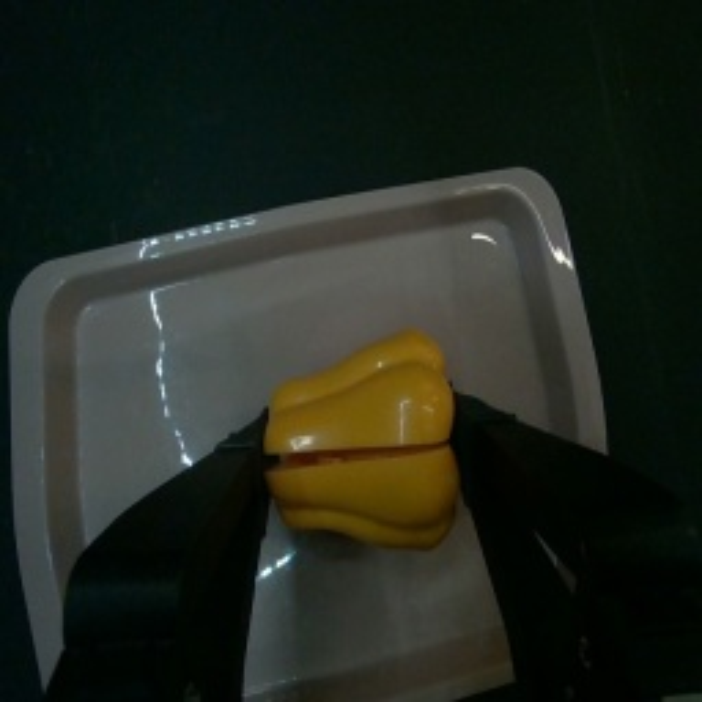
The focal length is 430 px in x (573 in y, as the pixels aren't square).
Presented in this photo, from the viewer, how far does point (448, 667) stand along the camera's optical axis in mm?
170

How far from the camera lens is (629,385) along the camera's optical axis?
182 mm

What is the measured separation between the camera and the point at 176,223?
0.558 feet

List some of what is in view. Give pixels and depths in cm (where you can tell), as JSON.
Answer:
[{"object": "plate", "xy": [165, 357], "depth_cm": 16.9}, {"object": "squash", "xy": [363, 412]}]

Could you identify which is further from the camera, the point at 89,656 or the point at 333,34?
the point at 333,34

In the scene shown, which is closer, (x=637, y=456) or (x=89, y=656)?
(x=89, y=656)

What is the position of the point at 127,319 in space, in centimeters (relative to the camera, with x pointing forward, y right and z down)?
(16.8, -8.8, -1.0)

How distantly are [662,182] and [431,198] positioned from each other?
4.10 inches

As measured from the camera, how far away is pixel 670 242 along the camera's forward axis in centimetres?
18.4

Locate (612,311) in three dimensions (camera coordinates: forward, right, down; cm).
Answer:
(18.2, 11.1, -1.4)

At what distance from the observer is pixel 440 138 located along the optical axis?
0.582ft

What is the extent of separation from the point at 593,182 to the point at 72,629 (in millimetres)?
206

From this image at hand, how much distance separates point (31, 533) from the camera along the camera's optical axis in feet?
0.51

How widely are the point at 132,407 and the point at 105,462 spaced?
0.063 feet

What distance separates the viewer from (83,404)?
167mm

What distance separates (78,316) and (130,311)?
0.02 metres

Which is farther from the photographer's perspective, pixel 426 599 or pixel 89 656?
pixel 426 599

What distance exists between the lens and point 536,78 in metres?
0.18
